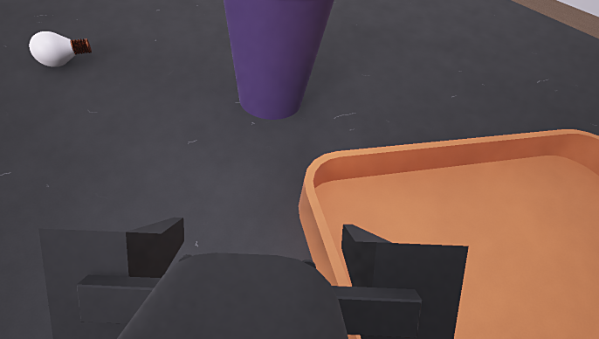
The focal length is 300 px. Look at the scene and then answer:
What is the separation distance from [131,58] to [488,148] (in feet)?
1.106

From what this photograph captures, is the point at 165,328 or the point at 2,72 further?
the point at 2,72

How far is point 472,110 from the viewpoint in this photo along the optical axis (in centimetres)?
31.1

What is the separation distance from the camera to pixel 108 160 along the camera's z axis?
8.12 inches

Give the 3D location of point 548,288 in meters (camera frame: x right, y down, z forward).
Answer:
(0.142, 0.068, 0.185)

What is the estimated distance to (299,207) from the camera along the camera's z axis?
200 millimetres

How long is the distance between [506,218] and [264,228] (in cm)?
16.6

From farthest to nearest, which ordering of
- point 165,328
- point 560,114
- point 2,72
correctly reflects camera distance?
point 560,114 > point 2,72 > point 165,328

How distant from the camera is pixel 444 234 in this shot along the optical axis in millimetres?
200

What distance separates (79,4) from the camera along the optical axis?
37.0 centimetres

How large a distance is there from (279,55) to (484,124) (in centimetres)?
21.0

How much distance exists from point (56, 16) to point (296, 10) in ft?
1.125

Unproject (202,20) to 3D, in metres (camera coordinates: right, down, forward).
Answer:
(-0.128, -0.194, 0.380)

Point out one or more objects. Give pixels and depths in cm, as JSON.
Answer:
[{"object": "tray", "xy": [522, 237], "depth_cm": 20.8}, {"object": "bulb", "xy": [56, 48], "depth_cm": 25.6}, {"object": "cup", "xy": [275, 31], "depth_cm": 19.6}]

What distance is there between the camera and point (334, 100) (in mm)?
293

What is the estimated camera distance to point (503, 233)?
0.682 ft

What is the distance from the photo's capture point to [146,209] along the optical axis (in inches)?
7.26
